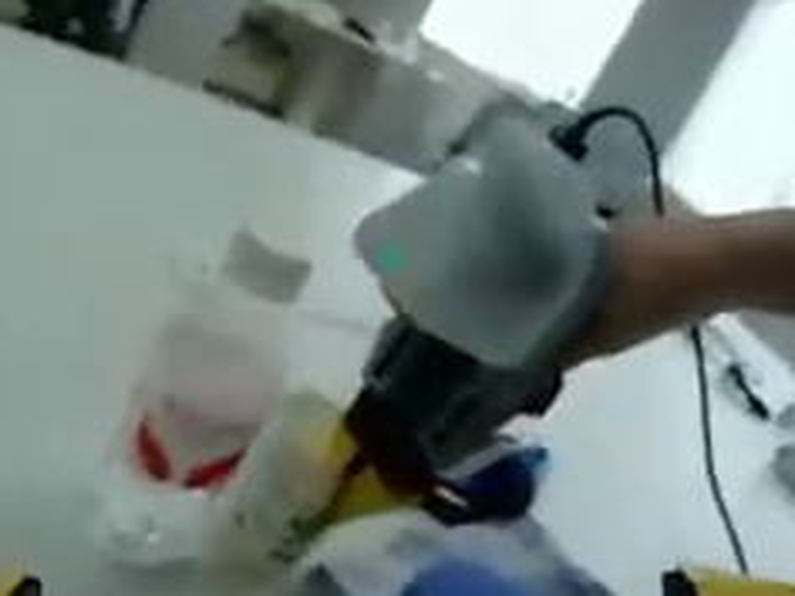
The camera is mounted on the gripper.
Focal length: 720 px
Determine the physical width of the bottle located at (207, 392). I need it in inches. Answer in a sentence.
That'd be about 2.1 in.
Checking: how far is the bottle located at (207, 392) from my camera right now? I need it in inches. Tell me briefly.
Roughly 10.8 in from the viewpoint.
